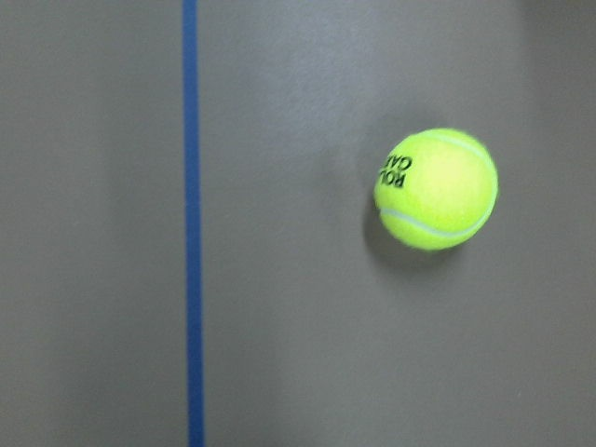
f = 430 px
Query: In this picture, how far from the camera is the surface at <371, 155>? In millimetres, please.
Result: I'd say 288 millimetres.
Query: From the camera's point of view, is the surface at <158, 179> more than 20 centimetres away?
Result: Yes
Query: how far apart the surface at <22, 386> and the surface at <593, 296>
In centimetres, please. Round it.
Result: It comes to 36 centimetres.
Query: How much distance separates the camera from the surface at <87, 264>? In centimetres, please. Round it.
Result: Approximately 27 centimetres.
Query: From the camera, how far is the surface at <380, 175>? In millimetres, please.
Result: Approximately 265 millimetres.
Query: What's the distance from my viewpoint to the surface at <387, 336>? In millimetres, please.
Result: Its depth is about 272 millimetres.
